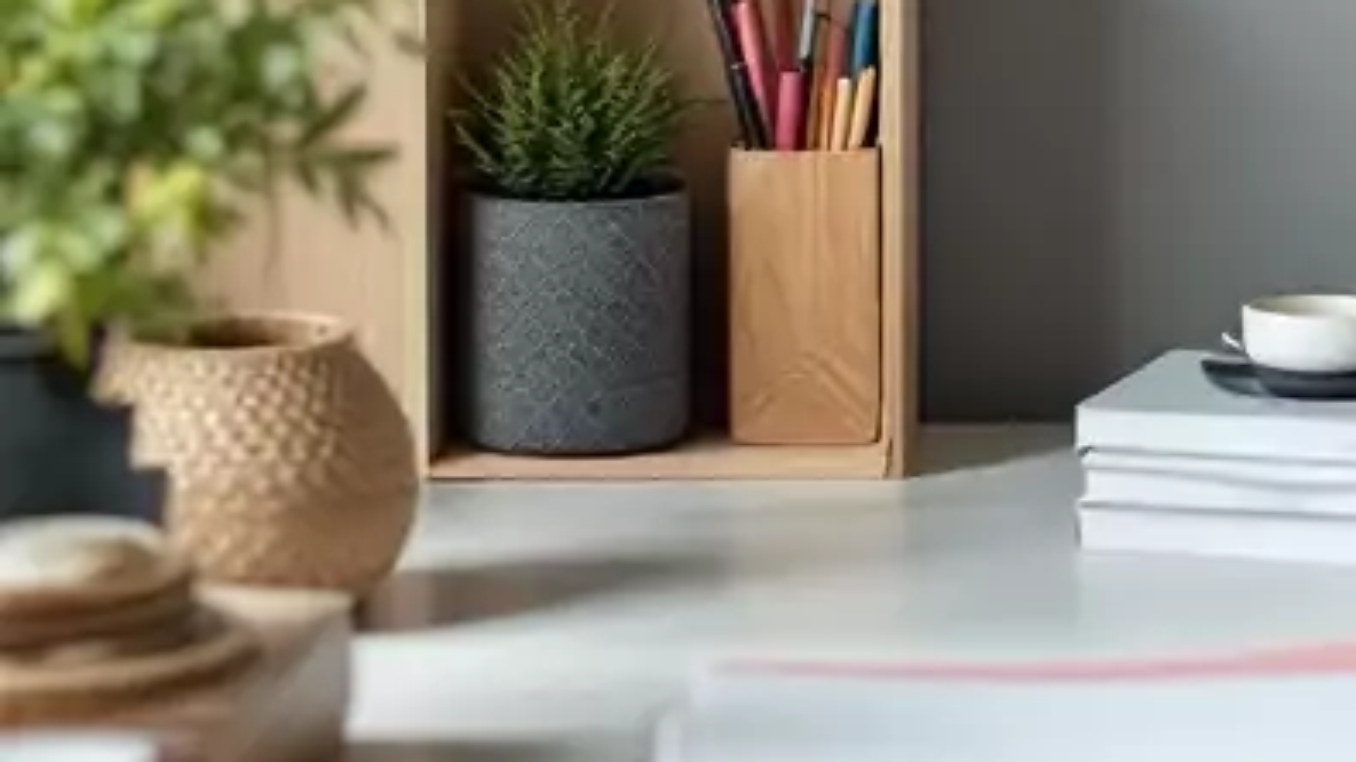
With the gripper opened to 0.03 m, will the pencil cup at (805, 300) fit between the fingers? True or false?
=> False.
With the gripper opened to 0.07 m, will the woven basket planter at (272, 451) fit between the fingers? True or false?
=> False.
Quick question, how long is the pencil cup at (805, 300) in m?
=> About 0.09 m.
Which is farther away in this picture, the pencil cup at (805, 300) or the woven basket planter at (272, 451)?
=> The pencil cup.
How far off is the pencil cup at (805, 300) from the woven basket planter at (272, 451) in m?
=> About 0.38 m.
